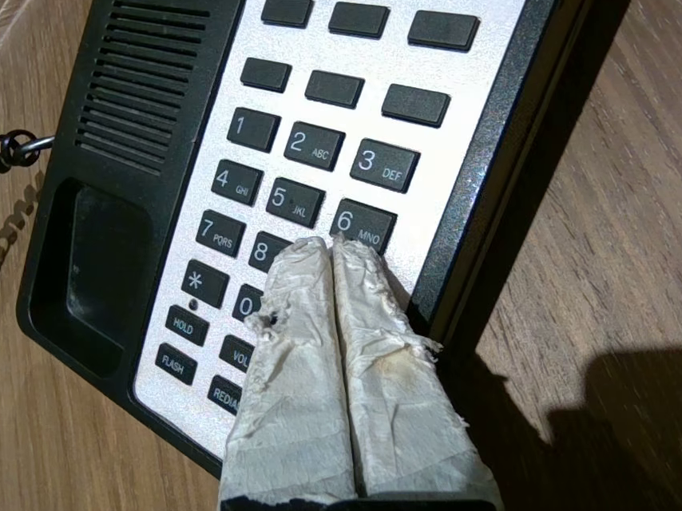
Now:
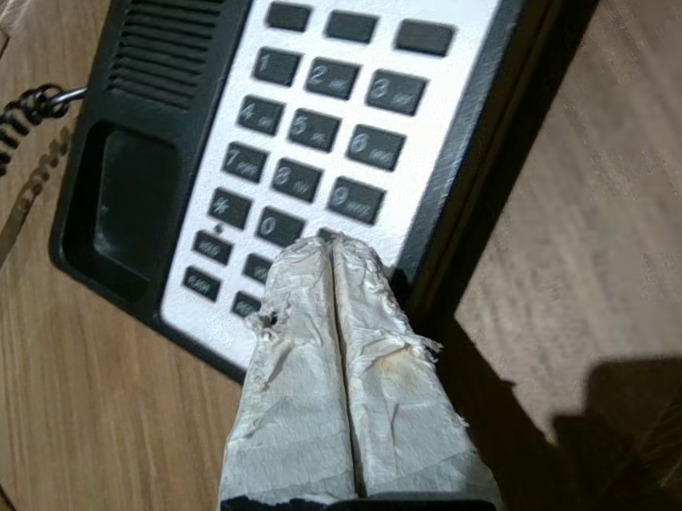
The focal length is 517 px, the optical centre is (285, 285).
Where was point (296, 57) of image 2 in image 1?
[275, 119]
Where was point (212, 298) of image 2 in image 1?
[187, 380]
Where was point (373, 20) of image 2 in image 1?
[358, 82]
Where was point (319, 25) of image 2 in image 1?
[299, 85]
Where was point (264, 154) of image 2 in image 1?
[243, 223]
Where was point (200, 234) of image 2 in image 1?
[174, 309]
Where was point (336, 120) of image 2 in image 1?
[319, 193]
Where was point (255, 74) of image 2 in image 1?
[230, 137]
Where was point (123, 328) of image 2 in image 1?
[99, 392]
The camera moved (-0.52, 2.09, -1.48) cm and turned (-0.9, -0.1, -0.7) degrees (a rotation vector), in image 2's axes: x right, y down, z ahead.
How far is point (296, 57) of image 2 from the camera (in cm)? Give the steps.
Match in image 1: (275, 119)
Lens distortion: small
With the camera's turn undone = (275, 119) rotated by (0.9, 0.1, 0.7) degrees = (278, 110)
Shift in y = 110 − 57 = 53 px
Pixels from centre = 110 − 285 = -175 px
Depth = (focal length × move down − pixels from centre × move ahead) ÷ shift = (517 × 2.09 − (-175) × (-1.48)) ÷ 53 = (1080.53 − 259) ÷ 53 = 821.53 ÷ 53 = 15.5 cm
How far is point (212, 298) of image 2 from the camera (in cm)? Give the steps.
Match in image 1: (187, 380)
Lens distortion: small
With the camera's turn undone = (187, 380) rotated by (0.9, 0.1, 0.7) degrees = (187, 370)
Shift in y = 370 − 298 = 72 px
Pixels from centre = 370 − 285 = 85 px
Depth = (focal length × move down − pixels from centre × move ahead) ÷ shift = (517 × 2.09 − 85 × (-1.48)) ÷ 72 = (1080.53 − (-125.8)) ÷ 72 = 1206.33 ÷ 72 = 16.8 cm
